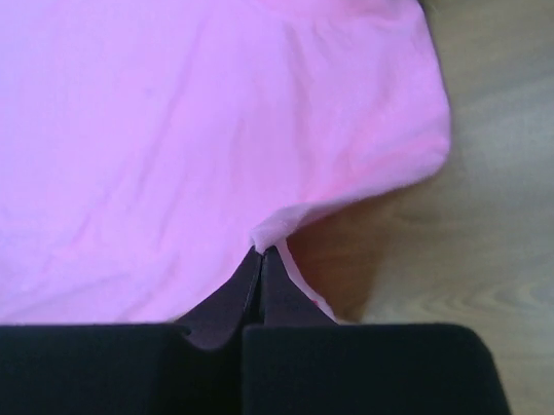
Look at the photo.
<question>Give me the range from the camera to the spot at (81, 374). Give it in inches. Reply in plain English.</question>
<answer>The estimated depth of the spot at (81, 374) from the camera is 1.3 in.</answer>
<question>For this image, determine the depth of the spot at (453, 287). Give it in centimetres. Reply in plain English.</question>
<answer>Along the camera's viewing axis, the spot at (453, 287) is 27.5 cm out.</answer>
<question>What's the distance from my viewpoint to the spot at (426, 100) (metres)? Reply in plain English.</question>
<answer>In this image, the depth of the spot at (426, 100) is roughly 0.277 m.</answer>
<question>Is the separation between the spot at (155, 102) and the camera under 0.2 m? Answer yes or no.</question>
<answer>no</answer>
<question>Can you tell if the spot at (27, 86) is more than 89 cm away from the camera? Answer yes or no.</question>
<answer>no</answer>
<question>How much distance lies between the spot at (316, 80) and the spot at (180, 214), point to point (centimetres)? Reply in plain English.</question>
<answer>The Euclidean distance from the spot at (316, 80) to the spot at (180, 214) measures 16.5 cm.</answer>
